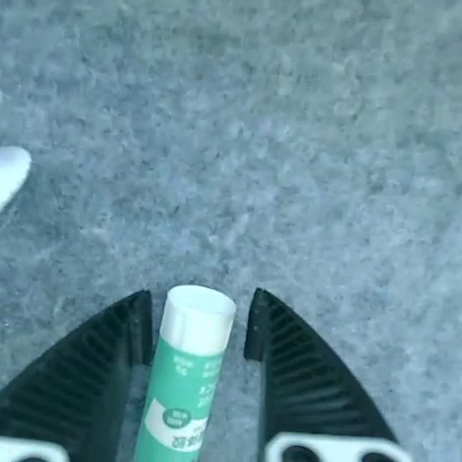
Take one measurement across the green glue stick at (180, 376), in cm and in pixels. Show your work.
True size ≈ 1.9 cm
Edges: (151, 370), (216, 384)
Size in the image = √((216 - 151)² + (384 - 370)²) = 66 px
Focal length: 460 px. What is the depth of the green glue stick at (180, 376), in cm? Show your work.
Depth = focal length × true size / size in the image = 460 × 1.9 / 66 = 13.2 cm
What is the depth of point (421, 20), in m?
0.117
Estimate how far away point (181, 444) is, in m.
0.130
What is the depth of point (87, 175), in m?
0.132
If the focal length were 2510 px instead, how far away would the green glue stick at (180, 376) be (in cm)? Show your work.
Depth = focal length × true size / size in the image = 2510 × 1.9 / 66 = 72.3 cm
